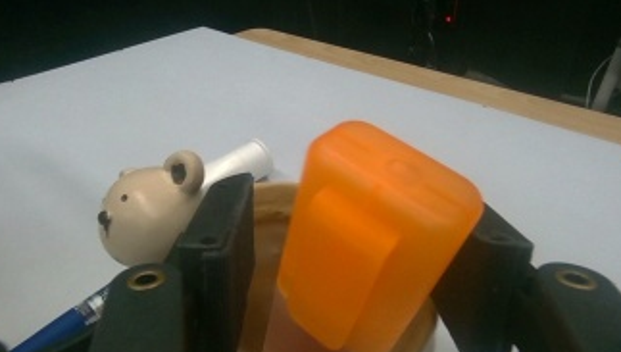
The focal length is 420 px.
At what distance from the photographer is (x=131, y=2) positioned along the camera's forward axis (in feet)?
3.358

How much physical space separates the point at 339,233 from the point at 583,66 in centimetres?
177.5

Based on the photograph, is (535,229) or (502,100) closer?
(535,229)

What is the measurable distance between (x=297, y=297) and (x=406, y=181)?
3.0 cm

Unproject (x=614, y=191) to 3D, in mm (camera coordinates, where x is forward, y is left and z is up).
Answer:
(261, -184, -9)

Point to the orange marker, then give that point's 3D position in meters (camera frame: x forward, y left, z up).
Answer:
(372, 239), at (0.064, -0.009, -0.010)

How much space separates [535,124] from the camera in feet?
1.091

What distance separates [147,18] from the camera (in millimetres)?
1071

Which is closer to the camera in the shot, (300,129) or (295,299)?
(295,299)

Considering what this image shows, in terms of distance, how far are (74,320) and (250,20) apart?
129.9 centimetres

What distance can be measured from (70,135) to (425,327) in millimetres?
330

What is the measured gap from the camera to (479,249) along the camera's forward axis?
2.83 inches

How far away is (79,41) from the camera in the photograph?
0.953m

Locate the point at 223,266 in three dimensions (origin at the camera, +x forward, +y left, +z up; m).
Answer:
(0.066, 0.014, -0.015)

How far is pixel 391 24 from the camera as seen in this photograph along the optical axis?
1461 millimetres

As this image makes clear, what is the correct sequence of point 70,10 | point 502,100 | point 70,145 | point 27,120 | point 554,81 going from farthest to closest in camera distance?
point 554,81
point 70,10
point 502,100
point 27,120
point 70,145

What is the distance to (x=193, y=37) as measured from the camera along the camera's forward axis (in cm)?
53.9

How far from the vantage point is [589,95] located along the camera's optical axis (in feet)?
5.028
